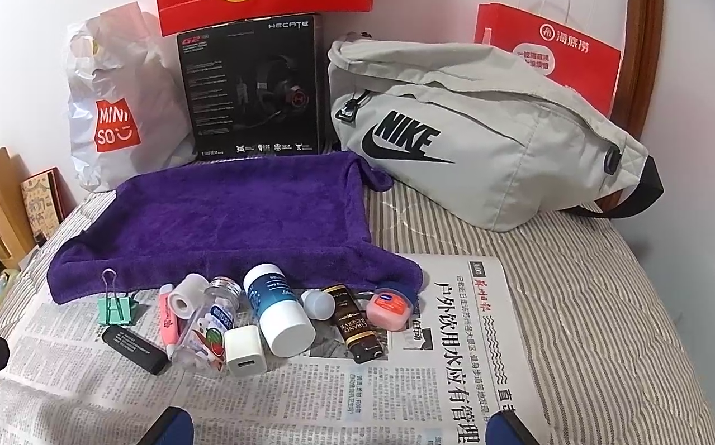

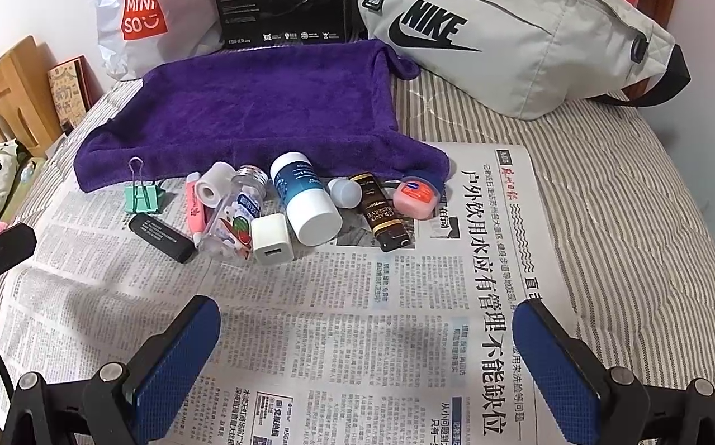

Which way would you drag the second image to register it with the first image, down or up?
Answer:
down
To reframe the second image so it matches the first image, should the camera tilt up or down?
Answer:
up
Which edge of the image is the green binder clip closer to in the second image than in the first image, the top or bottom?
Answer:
top
